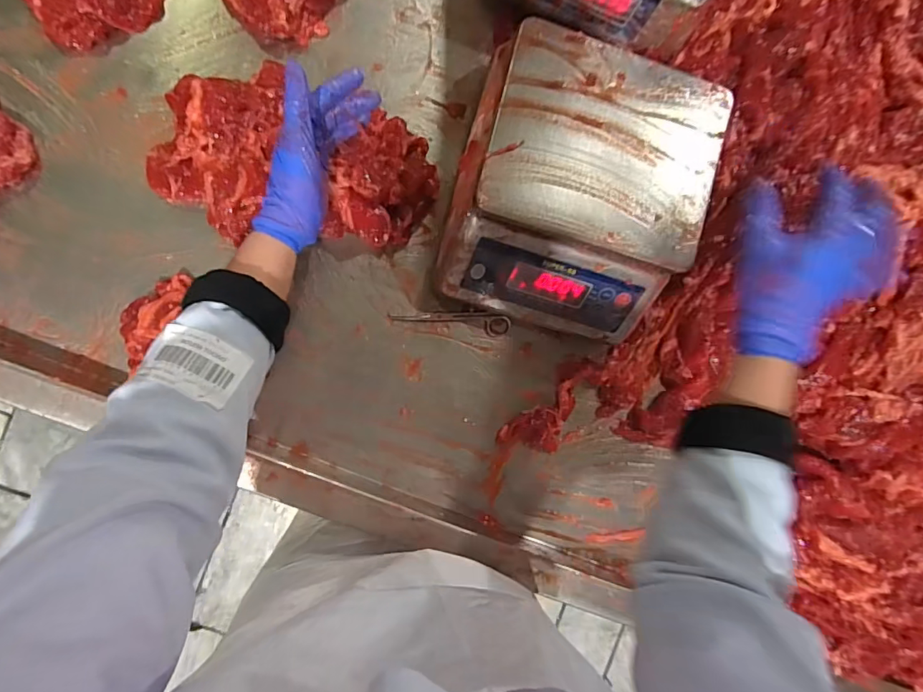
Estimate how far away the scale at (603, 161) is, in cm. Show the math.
Endpoints: (627, 50), (541, 326)
Real size: about 30.2 cm
Size in pixels = sqrt((627 - 541)^2 + (326 - 50)^2) = 289 px
Focal length: about 480 px
Distance from the camera = focal length * real size / size in pixels = 480 * 30.2 / 289 = 50.2 cm
